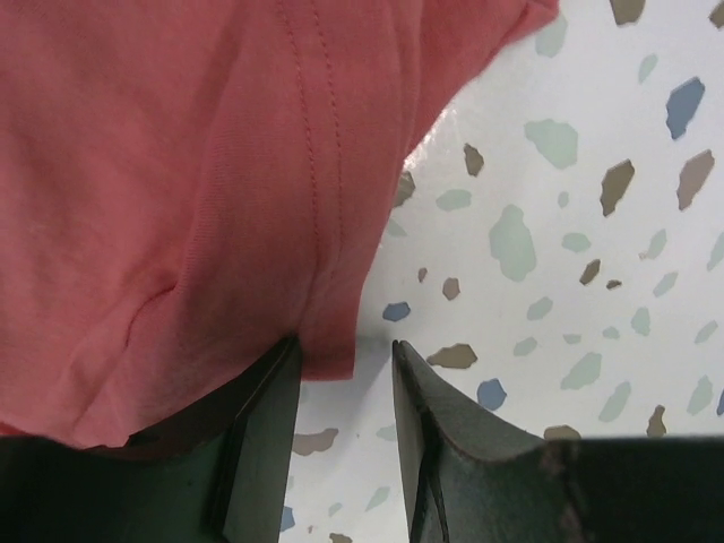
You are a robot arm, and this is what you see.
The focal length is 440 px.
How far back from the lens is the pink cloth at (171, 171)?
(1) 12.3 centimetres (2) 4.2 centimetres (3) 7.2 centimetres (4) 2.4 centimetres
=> (1) 12.3 centimetres
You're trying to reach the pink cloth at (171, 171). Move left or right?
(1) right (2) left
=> (2) left
